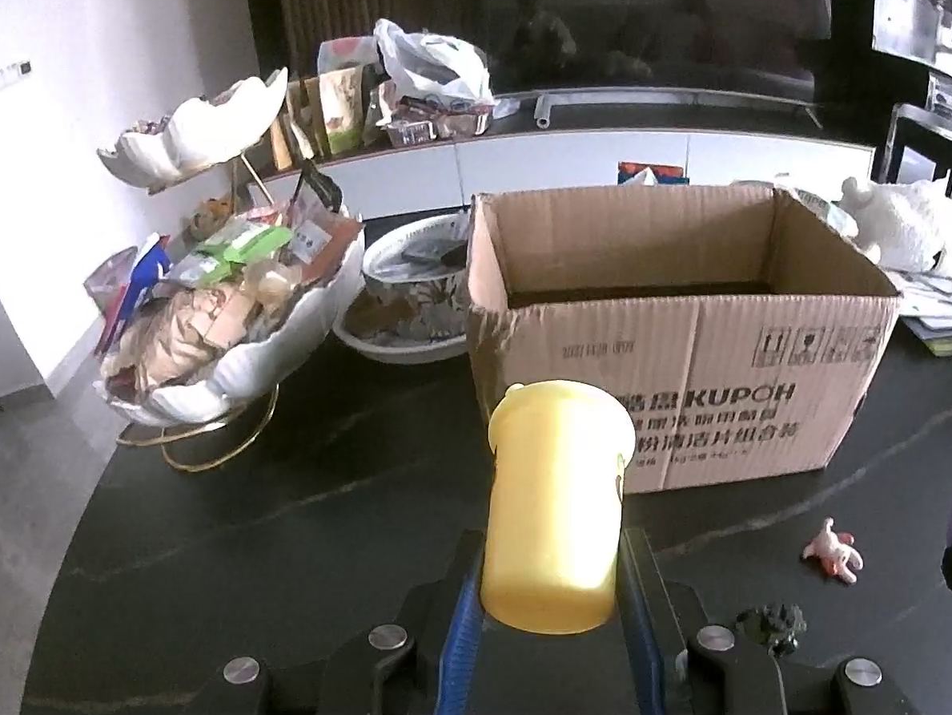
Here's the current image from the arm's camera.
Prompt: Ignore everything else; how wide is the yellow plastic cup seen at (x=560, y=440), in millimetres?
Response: Something like 30 mm.

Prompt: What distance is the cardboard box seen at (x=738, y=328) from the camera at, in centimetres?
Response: Close to 22.0 cm.

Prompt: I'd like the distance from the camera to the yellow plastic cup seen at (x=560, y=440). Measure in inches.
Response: The camera is 4.7 in from the yellow plastic cup seen at (x=560, y=440).

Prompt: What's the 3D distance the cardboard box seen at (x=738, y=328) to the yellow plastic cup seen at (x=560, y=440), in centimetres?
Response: approx 14.1 cm

